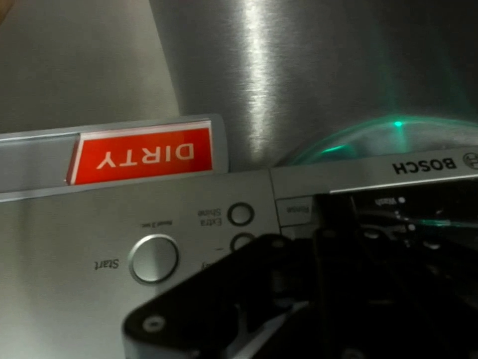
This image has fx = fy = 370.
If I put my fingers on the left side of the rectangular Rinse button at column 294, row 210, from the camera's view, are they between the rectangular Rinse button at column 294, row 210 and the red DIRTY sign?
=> yes
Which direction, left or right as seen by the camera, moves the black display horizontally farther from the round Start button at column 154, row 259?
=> right
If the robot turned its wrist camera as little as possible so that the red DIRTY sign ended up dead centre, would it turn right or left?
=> left
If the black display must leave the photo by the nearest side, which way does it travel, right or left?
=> right
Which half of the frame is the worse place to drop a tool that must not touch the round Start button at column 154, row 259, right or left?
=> left
